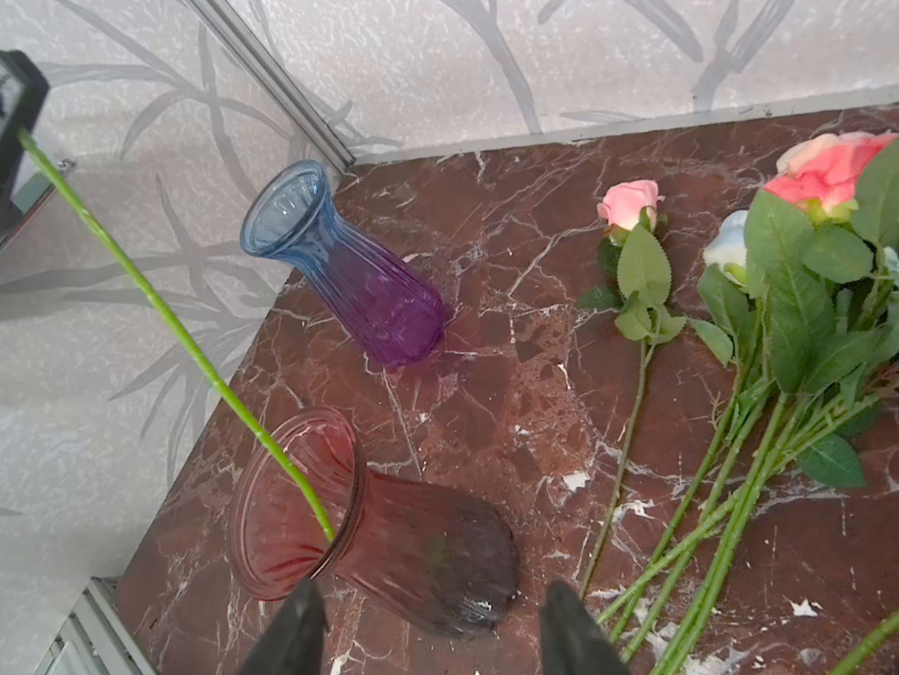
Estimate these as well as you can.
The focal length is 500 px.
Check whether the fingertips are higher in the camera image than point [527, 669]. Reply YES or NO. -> YES.
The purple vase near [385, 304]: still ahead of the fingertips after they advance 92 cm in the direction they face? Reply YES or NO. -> NO.
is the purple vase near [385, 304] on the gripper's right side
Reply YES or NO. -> NO.
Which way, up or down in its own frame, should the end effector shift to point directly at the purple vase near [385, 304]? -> Down.
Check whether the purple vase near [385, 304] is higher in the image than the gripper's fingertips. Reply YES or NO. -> YES.
